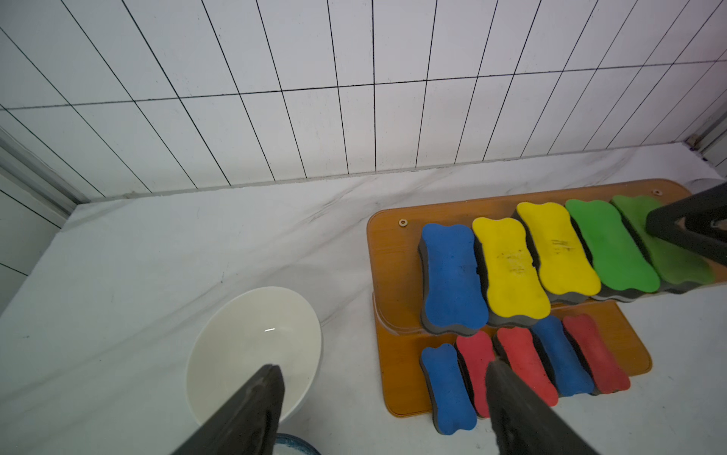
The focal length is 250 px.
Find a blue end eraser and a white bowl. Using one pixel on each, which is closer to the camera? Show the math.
Blue end eraser: pixel (571, 380), depth ≈ 24.1 cm
White bowl: pixel (263, 329), depth ≈ 28.6 cm
Compare the depths: 24.1 < 28.6
Closer: blue end eraser
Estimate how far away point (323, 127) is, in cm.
39.1
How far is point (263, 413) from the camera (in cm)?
8.3
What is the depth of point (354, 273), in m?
0.336
